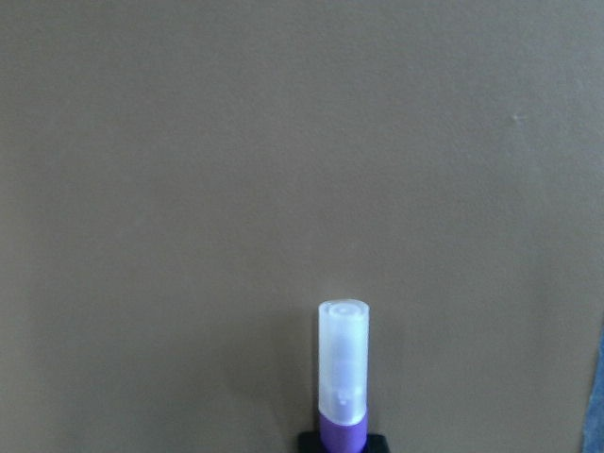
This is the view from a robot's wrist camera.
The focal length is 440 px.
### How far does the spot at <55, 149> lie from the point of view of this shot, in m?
0.127 meters

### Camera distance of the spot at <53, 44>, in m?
0.121 meters

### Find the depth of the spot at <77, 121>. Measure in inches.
4.9 inches

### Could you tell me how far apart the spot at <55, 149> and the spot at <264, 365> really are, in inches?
3.6 inches

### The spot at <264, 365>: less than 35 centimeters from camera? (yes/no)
yes

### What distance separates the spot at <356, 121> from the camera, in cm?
13.1 centimeters

